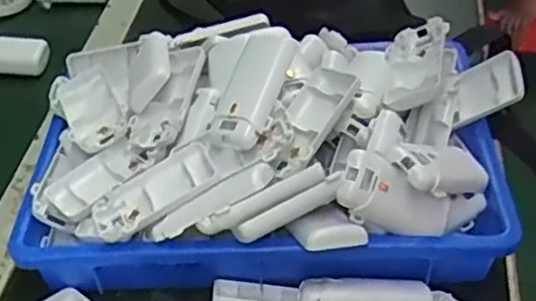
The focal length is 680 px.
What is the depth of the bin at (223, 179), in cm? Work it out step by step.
Edge pixels: (8, 244), (522, 231)
Actual size ≈ 40.9 cm
Size in the image = √((522 − 8)² + (244 − 231)²) = 514 px
Distance = focal length × actual size ÷ size in the image = 680 × 40.9 ÷ 514 = 54.1 cm
